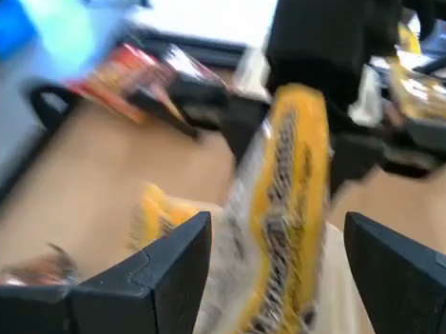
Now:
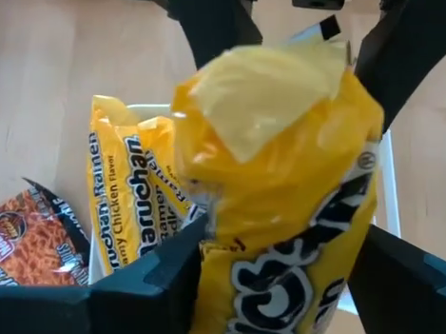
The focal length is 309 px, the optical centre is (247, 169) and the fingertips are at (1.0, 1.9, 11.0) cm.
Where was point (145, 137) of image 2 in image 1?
[175, 219]
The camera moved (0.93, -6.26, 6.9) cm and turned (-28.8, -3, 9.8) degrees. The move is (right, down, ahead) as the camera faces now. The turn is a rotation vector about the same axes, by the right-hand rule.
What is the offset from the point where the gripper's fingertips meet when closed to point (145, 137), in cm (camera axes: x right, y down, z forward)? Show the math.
Match in image 1: (175, 219)
Lens distortion: small
With the camera's turn undone = (175, 219) rotated by (28.8, 3, -9.8) degrees = (186, 71)
Parallax in y = 71 − 137 = -66 px
Pixels from centre = 71 − 169 = -98 px
Depth = (focal length × move down − pixels from centre × move ahead) ÷ parallax = (309 × (-6.26) − (-98) × 6.9) ÷ (-66) = (-1934.34 − (-676.2)) ÷ (-66) = -1258.14 ÷ (-66) = 19.1 cm
Right of the camera = (x − centre x) × depth ÷ focal length = (145 − 247) × 19.1 ÷ 309 = -6.3 cm
Down from the camera = (y − centre y) × depth ÷ focal length = (137 − 169) × 19.1 ÷ 309 = -2.0 cm
From the fingertips = (right, down, depth) − fingertips = (-6.3, -2.0, 19.1) − (1.0, 1.9, 11.0) = (-7.3, -3.9, 8.1) cm
Would the fingertips close on that exact spot? no
